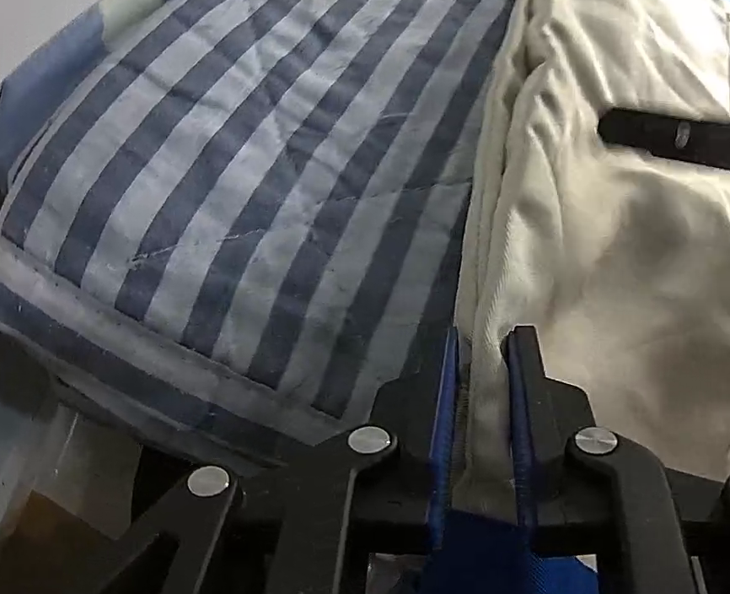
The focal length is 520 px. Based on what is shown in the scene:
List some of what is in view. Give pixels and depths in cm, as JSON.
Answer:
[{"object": "blue-and-white striped quilt", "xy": [258, 115], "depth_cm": 17.5}]

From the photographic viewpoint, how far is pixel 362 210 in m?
0.178

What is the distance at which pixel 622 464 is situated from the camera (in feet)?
0.215

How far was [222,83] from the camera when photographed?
173 millimetres

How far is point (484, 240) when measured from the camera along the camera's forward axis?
141 millimetres

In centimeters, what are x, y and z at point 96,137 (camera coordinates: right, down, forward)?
(-9.2, -4.7, 15.2)

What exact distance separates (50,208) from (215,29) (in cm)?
9.3

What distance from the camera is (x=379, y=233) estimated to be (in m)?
0.177

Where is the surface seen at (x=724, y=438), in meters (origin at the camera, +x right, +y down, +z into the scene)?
(0.115, 0.052, 0.140)

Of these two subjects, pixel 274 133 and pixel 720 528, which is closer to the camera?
pixel 720 528

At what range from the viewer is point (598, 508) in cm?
6.4

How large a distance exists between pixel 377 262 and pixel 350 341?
0.029 metres

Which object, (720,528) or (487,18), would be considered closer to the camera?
(720,528)

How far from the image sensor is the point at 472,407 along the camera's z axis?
0.120 meters

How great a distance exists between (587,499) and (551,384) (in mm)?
28

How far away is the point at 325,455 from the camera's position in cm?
7.7

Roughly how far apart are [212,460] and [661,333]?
141mm

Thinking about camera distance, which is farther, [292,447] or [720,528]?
[292,447]
